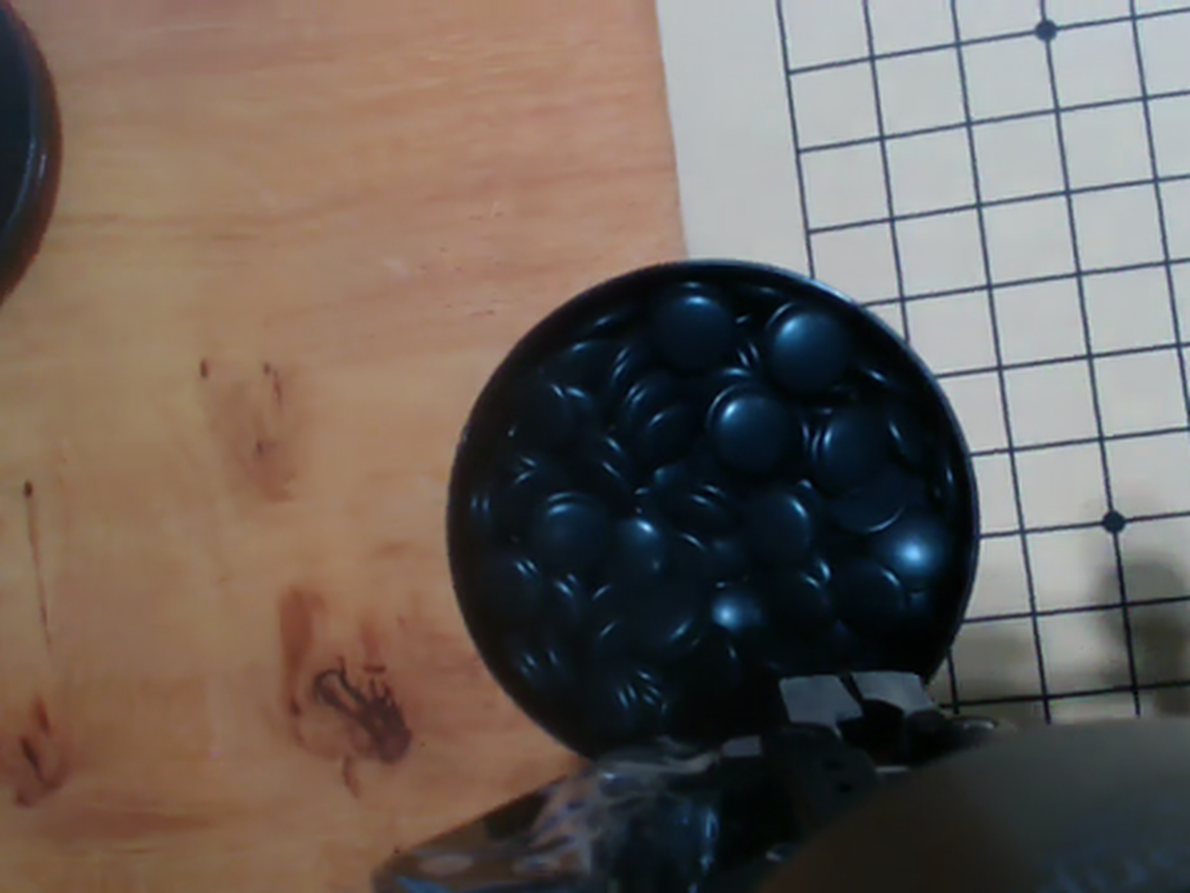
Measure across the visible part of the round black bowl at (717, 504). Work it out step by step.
Actual size ≈ 12.7 cm
Opposite edges: (454, 577), (956, 419)
Size in pixels = sqrt((956 - 454)^2 + (577 - 419)^2) = 526 px
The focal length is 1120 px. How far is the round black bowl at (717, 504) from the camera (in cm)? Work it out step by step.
Distance from the camera = focal length * actual size / size in pixels = 1120 * 12.7 / 526 = 27.0 cm
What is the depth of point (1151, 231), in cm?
30.6
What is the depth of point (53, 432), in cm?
33.9
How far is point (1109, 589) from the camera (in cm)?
30.6
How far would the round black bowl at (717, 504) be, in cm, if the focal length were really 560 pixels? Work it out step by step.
Distance from the camera = focal length * actual size / size in pixels = 560 * 12.7 / 526 = 13.5 cm
